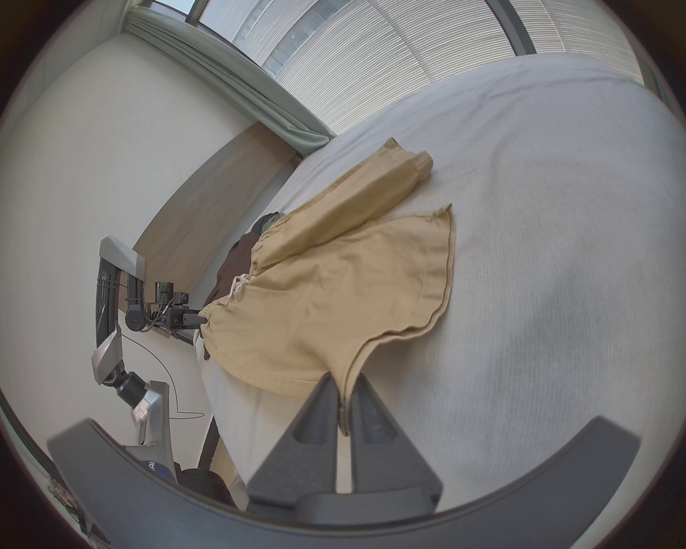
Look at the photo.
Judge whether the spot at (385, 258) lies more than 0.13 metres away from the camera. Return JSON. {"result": true}
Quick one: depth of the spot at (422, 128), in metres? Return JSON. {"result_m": 0.325}
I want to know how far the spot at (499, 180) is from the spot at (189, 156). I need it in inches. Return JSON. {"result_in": 55.3}
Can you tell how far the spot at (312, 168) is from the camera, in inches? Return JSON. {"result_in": 31.9}
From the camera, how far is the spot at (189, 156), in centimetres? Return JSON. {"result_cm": 79.3}
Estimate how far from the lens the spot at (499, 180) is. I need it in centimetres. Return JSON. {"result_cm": 14.1}
